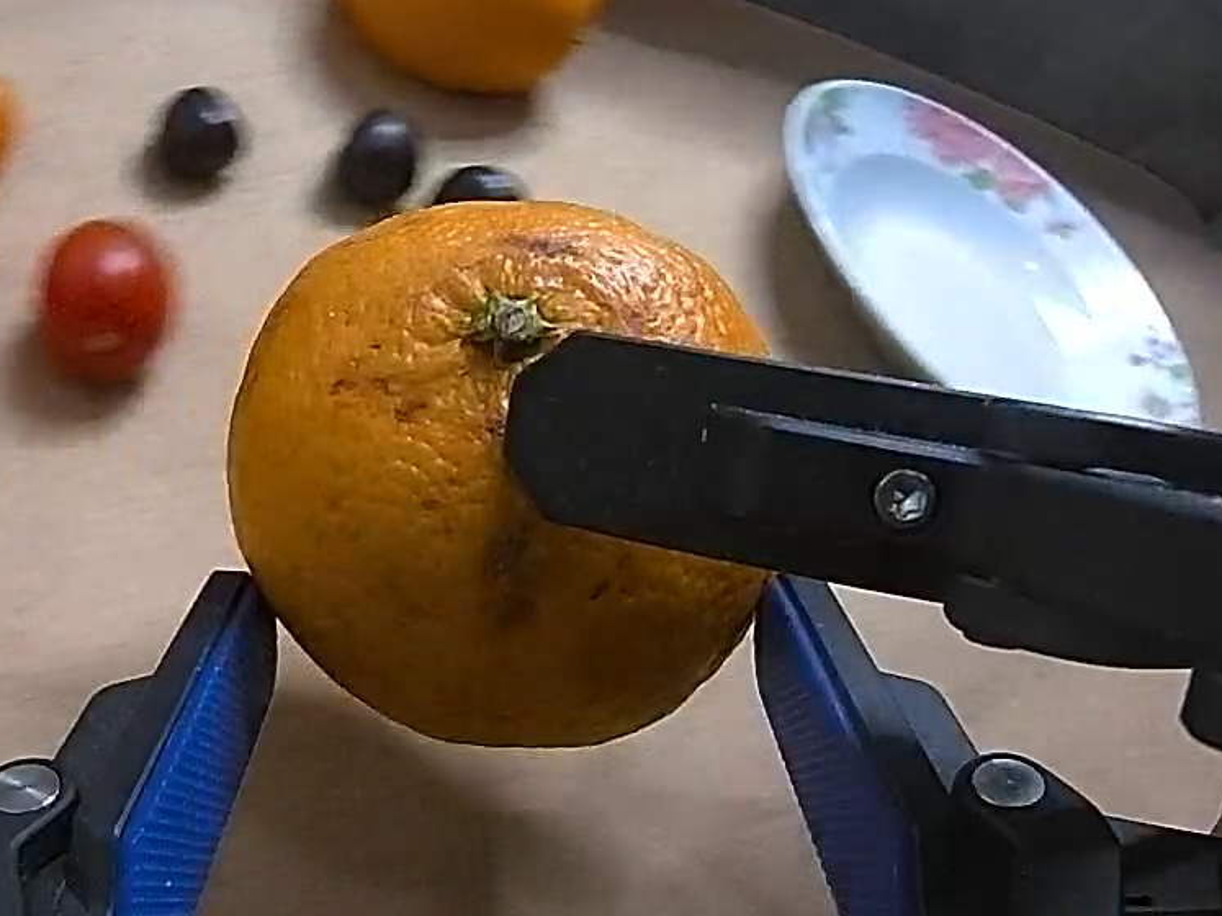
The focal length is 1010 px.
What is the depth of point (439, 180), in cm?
27.4
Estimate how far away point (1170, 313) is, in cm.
40.9
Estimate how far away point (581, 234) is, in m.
0.123
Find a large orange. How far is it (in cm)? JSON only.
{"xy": [386, 529], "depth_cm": 10.4}
